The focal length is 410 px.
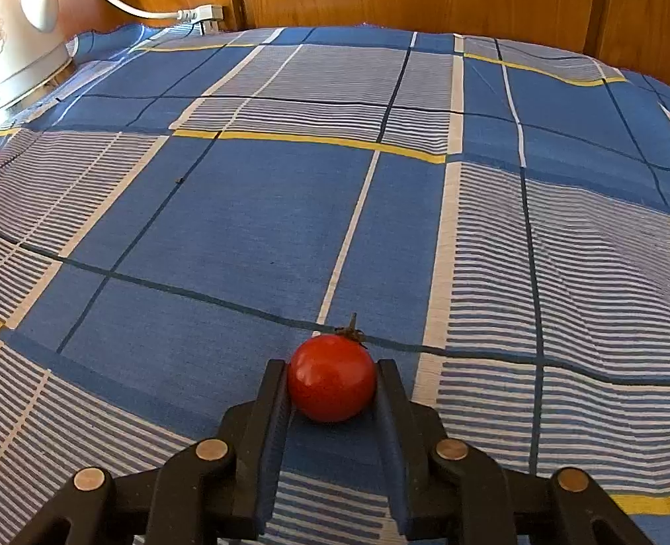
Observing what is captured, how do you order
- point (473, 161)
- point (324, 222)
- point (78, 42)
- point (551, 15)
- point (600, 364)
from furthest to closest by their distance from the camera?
1. point (78, 42)
2. point (551, 15)
3. point (473, 161)
4. point (324, 222)
5. point (600, 364)

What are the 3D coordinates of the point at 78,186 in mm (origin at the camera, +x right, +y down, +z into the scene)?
(-152, -50, 203)

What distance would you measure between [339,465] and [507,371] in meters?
0.061

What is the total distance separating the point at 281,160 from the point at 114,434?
0.150 metres

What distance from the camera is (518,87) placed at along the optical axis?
0.823ft

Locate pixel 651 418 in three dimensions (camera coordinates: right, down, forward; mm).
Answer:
(109, 51, 102)

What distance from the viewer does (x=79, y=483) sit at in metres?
0.061

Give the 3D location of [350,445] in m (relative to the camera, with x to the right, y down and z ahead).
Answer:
(0.004, 0.050, 0.110)

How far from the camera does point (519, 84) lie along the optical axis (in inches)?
10.04

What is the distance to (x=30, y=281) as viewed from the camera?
15.6 centimetres

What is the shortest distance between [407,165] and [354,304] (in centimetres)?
8.7

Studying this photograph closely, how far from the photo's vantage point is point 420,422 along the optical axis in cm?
9.2

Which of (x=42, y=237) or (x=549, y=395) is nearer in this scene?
(x=549, y=395)

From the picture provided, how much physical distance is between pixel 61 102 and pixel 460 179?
1.129 feet

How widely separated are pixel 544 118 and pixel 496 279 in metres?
0.145

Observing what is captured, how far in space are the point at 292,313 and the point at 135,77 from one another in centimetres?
29.2

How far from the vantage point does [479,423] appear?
111 millimetres

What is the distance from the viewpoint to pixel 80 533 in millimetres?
49

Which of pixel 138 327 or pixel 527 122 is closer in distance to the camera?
pixel 138 327

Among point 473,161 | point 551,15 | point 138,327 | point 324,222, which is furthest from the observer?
point 551,15

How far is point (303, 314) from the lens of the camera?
0.143 metres

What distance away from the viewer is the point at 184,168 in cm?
20.5

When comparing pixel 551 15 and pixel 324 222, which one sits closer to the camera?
pixel 324 222
